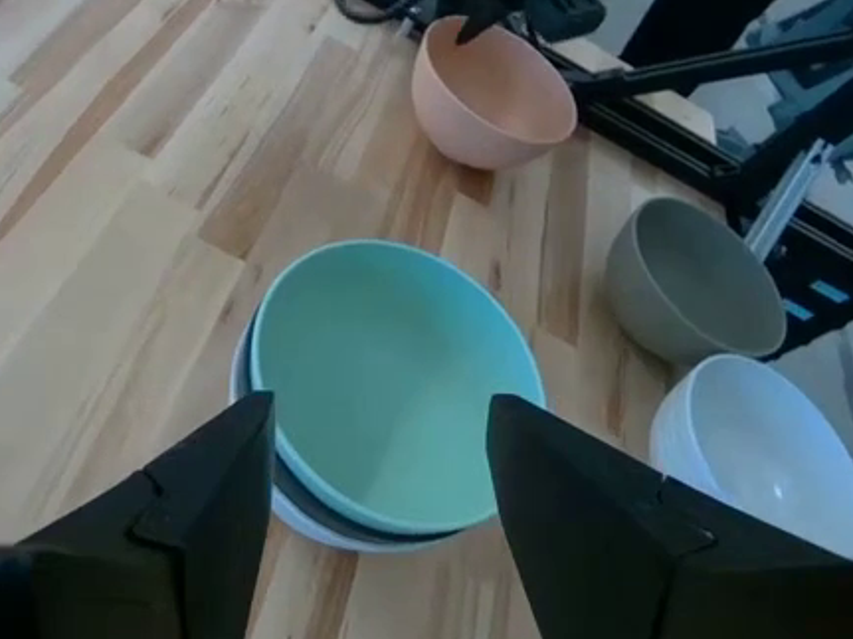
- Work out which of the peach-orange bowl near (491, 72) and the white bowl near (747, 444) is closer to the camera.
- It's the white bowl.
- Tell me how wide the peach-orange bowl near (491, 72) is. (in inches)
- Roughly 6.0 inches.
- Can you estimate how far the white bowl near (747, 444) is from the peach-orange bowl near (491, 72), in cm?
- approx 38.5 centimetres
